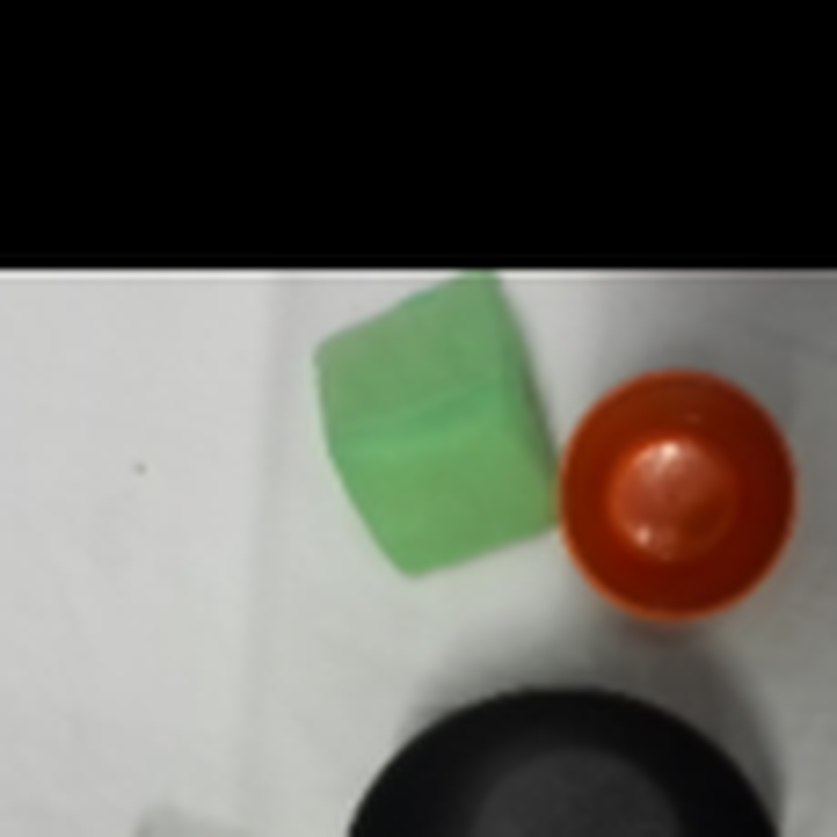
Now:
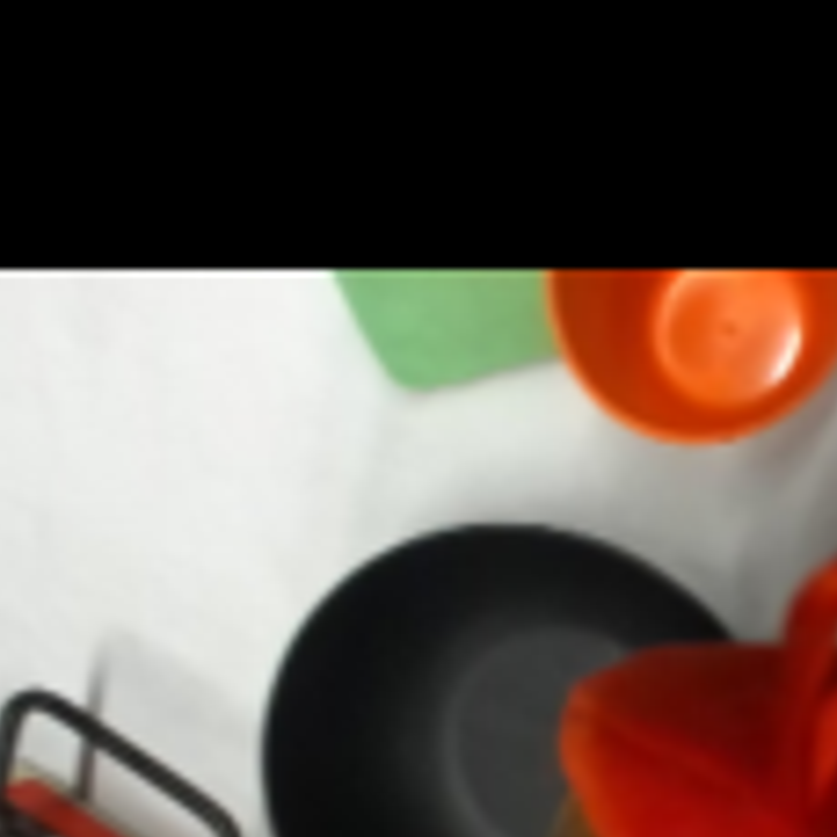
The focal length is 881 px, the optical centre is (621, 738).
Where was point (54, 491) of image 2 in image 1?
[86, 691]
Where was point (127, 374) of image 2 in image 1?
[148, 585]
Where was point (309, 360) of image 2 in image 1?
[317, 557]
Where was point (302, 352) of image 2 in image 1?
[310, 551]
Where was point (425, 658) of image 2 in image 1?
[454, 794]
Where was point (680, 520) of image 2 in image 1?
[652, 652]
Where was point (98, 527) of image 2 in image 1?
[131, 718]
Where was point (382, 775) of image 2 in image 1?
out of view
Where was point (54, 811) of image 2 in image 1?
out of view
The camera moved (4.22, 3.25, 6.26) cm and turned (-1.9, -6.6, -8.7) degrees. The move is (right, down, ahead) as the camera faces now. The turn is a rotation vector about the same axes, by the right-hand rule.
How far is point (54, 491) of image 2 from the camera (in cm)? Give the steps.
Same point in image 1: (86, 691)
Lens distortion: small
Without the rotation = (86, 691) rotated by (1.9, 6.6, 8.7) degrees = (229, 597)
Shift in x = 229 - 54 = 175 px
Pixels from centre = 229 - 621 = -392 px
Depth = (focal length × move right - pixels from centre × move ahead) / shift = (881 × 4.22 - (-392) × 6.26) / 175 = (3717.82 - (-2453.92)) / 175 = 6171.74 / 175 = 35.3 cm
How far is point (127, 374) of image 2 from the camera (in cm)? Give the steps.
Same point in image 1: (148, 585)
Lens distortion: small
Without the rotation = (148, 585) rotated by (1.9, 6.6, 8.7) degrees = (297, 504)
Shift in x = 297 - 127 = 170 px
Pixels from centre = 297 - 621 = -324 px
Depth = (focal length × move right - pixels from centre × move ahead) / shift = (881 × 4.22 - (-324) × 6.26) / 170 = (3717.82 - (-2028.24)) / 170 = 5746.06 / 170 = 33.8 cm
